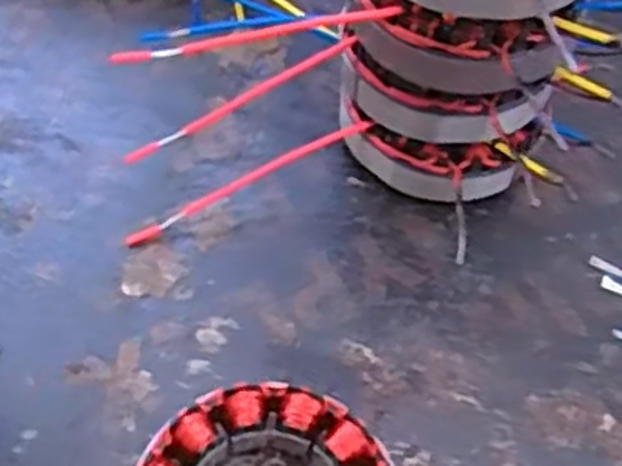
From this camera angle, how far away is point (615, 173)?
423mm

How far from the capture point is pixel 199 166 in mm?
414

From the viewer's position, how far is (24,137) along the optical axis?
414 mm

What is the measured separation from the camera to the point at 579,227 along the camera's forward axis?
408 millimetres

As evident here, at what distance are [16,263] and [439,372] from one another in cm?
17.0

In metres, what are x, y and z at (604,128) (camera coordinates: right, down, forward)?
(0.132, -0.048, 0.436)

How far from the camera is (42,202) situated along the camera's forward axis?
0.397m

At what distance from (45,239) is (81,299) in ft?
0.103

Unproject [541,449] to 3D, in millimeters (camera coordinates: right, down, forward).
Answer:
(84, 78, 357)

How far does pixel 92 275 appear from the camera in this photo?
0.381 metres

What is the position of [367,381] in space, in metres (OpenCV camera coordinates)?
(0.021, 0.055, 0.366)

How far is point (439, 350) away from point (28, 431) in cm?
15.4

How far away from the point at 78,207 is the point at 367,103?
4.97 inches

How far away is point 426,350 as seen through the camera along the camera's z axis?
37.5 cm

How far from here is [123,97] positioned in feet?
1.415

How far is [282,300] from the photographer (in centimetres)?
38.2
